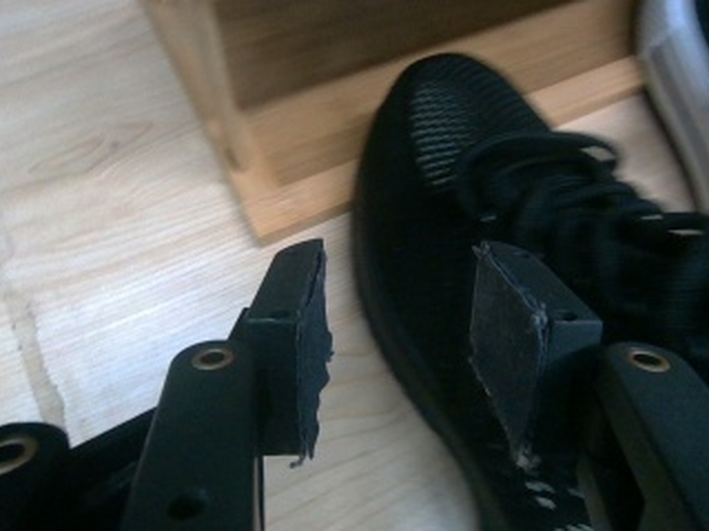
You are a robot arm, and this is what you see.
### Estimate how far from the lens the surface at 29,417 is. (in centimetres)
About 18.1 centimeters

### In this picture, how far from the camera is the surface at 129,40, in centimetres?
About 27.2 centimeters

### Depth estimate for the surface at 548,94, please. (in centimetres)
About 26.3 centimeters

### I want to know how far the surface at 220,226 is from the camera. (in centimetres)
About 22.3 centimeters

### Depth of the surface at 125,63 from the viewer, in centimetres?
About 26.5 centimeters

